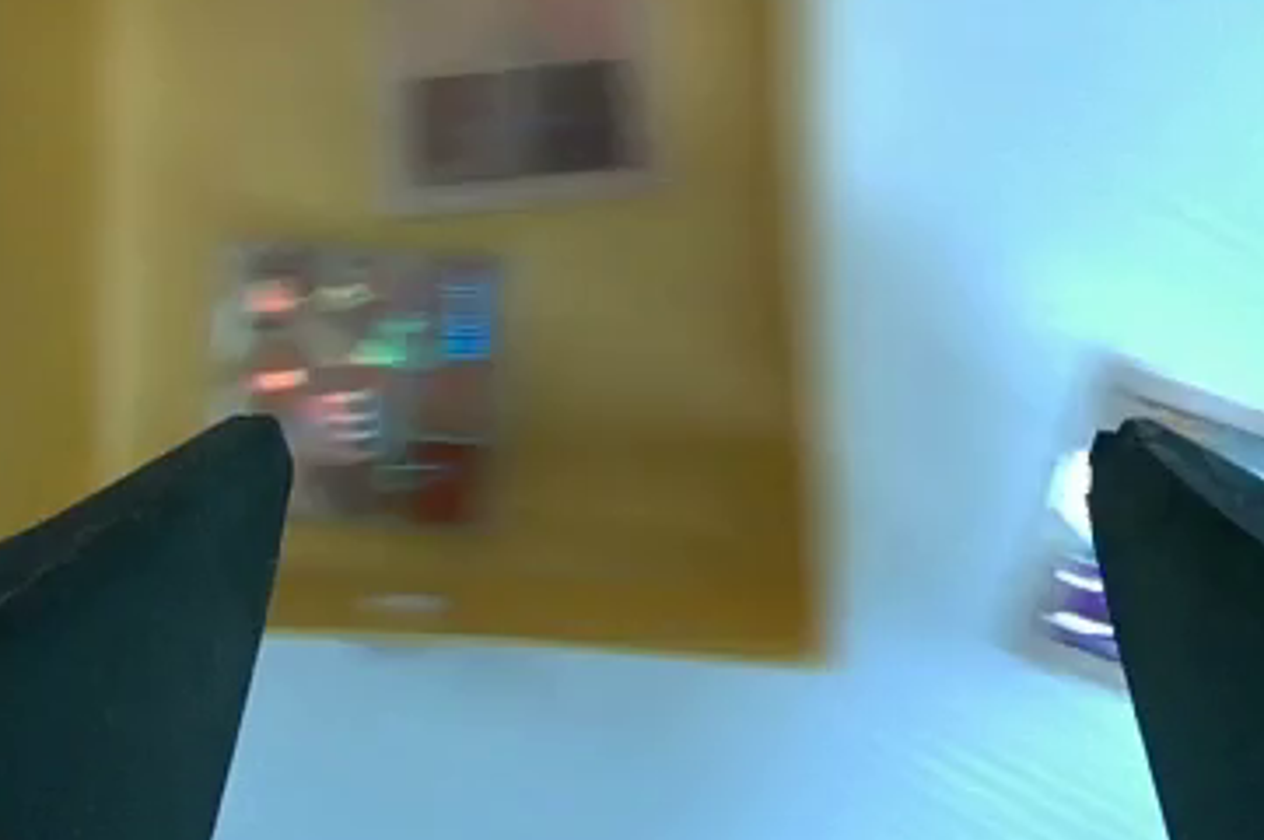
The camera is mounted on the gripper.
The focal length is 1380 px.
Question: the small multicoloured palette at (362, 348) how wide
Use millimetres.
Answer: around 67 millimetres

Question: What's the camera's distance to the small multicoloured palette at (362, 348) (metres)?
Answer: around 0.326 metres

